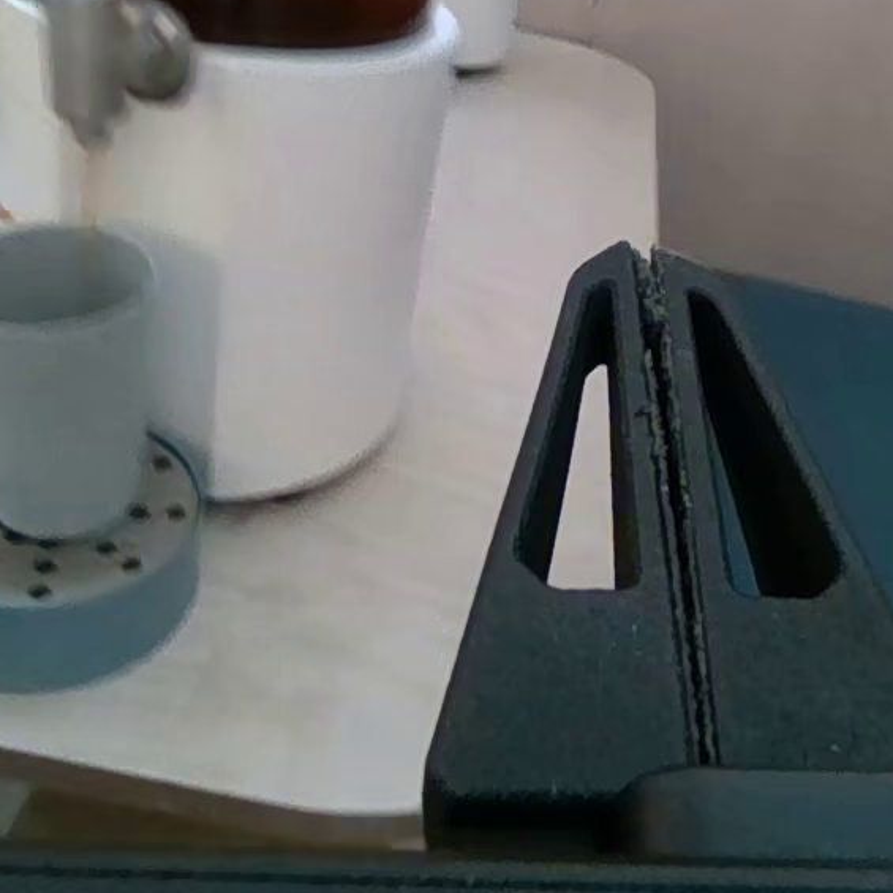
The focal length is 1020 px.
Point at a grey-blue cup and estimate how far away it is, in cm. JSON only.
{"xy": [41, 286], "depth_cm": 41.4}
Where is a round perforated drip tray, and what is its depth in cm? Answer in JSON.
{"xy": [33, 614], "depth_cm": 38.5}
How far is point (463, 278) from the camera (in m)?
0.763
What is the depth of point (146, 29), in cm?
36.2
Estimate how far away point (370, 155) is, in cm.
44.1
